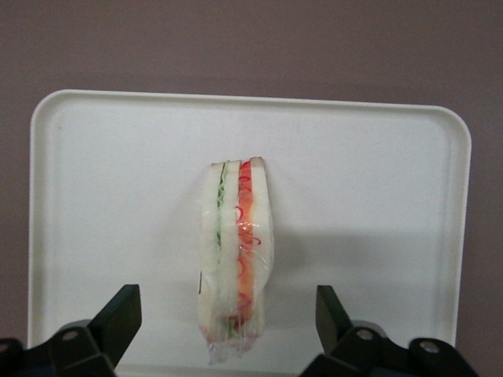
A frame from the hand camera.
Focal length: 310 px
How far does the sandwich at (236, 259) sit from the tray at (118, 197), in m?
0.144 m
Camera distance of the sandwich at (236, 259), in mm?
185 mm
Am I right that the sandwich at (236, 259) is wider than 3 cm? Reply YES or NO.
YES
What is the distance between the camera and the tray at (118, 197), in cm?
27.0 cm
